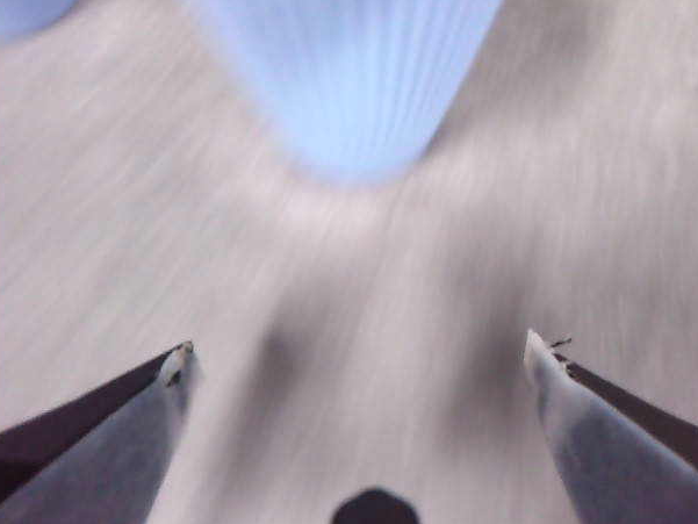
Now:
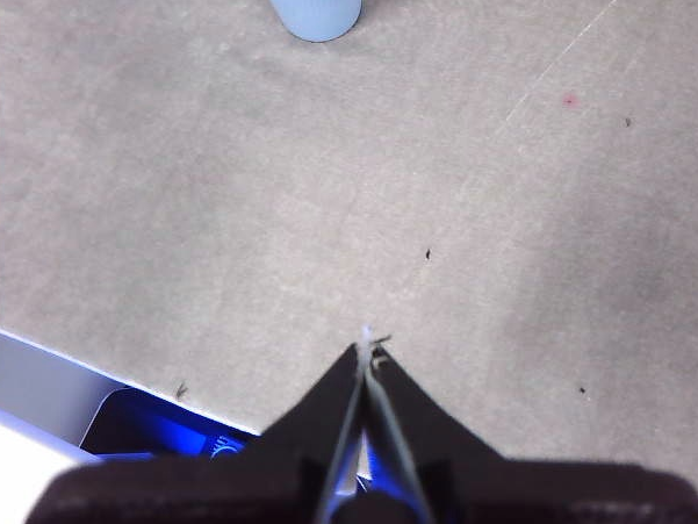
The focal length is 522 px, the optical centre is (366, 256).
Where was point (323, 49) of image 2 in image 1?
[356, 198]
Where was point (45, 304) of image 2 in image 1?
out of view
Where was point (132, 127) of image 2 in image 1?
out of view
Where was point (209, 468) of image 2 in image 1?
on the gripper
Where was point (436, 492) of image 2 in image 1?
on the gripper
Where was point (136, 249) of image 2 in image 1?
out of view
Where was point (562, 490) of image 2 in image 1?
on the gripper
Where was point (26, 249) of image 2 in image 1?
out of view
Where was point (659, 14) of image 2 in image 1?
out of view
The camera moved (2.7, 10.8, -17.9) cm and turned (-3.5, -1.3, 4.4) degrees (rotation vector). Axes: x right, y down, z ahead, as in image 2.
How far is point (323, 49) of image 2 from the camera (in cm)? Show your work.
Same point in image 1: (356, 198)
Lens distortion: small
Without the rotation = (356, 198) rotated by (3.5, 1.3, -4.4) degrees = (362, 166)
Shift in y = 166 - 49 = 117 px
Pixels from centre = 166 - 256 = -90 px
Depth = (focal length * move down - pixels from centre * move ahead) / shift = (522 * 10.8 - (-90) * (-17.9)) / 117 = (5637.6 - 1611) / 117 = 4026.6 / 117 = 34.4 cm
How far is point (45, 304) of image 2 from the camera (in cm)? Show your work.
Same point in image 1: out of view, so can't triangulate
Depth: about 31.9 cm
